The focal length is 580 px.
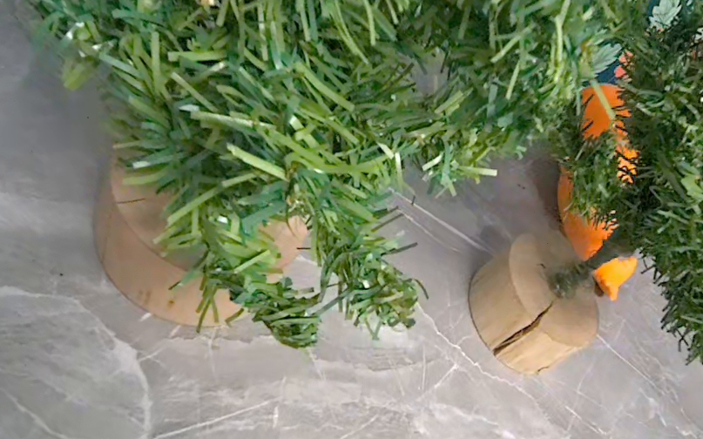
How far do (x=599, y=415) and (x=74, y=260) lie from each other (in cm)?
39.2

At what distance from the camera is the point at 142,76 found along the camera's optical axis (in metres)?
0.19

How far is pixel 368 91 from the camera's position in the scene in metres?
0.22

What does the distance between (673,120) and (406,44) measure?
141 mm

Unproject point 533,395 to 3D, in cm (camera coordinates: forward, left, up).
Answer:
(43.1, -14.2, -12.9)

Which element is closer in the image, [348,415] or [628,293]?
[348,415]

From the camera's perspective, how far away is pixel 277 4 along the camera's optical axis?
0.599 ft

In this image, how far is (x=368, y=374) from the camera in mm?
374

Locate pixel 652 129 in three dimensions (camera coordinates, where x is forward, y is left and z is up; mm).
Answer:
(266, -145, 40)

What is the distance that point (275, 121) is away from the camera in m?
0.18

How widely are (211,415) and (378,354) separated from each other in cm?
11.6

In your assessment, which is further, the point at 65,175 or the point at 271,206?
the point at 65,175

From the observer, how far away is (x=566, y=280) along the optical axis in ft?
1.41

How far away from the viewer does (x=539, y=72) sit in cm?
17.2

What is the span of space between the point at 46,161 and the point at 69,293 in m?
0.08

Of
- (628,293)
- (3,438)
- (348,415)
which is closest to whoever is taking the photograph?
(3,438)

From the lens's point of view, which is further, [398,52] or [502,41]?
[398,52]

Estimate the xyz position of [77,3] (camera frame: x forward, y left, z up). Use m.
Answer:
(0.191, 0.079, 0.059)

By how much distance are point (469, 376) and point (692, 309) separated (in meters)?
0.17

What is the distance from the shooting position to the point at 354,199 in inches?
8.90

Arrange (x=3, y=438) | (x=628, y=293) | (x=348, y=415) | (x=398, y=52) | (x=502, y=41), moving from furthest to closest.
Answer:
(x=628, y=293), (x=348, y=415), (x=3, y=438), (x=398, y=52), (x=502, y=41)

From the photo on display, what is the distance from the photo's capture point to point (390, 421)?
0.36 meters

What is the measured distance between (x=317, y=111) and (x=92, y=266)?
0.20 metres
